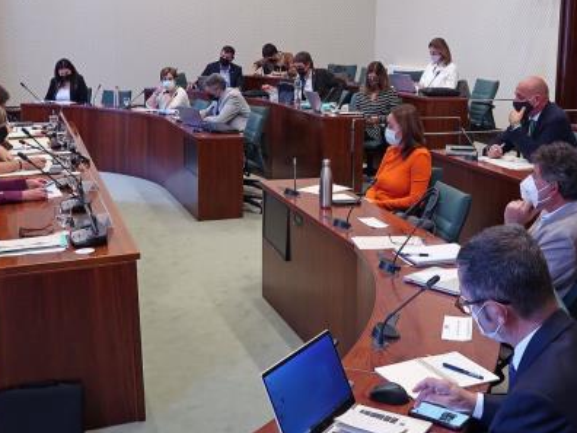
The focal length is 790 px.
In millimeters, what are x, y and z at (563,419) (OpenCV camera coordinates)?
(481, 355, 1353)

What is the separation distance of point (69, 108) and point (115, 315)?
5.94 meters

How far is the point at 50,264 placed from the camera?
3011mm

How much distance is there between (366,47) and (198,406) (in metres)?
9.45

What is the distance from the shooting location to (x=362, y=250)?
3.26 meters

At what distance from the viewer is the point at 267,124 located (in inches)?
312

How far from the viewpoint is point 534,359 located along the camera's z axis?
1.53m

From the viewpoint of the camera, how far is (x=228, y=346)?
13.3 feet

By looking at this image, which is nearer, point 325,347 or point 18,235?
point 325,347

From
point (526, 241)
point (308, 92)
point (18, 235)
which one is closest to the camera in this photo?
point (526, 241)

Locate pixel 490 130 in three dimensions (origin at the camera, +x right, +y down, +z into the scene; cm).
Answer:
(210, -89, 797)

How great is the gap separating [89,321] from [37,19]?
836 centimetres

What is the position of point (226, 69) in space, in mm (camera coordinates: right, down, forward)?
(-763, -1836, 9847)

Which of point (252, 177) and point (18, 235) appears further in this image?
point (252, 177)

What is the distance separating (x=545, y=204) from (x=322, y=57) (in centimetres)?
945

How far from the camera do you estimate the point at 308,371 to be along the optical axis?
178cm

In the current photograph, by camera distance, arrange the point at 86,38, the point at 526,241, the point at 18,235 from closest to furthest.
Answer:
the point at 526,241
the point at 18,235
the point at 86,38

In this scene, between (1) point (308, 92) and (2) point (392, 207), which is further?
(1) point (308, 92)

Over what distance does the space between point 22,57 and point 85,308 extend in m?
8.30

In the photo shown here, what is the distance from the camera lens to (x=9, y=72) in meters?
10.6

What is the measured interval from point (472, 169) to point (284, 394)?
362 cm

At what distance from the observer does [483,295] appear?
1615mm

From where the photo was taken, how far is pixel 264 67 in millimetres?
10491
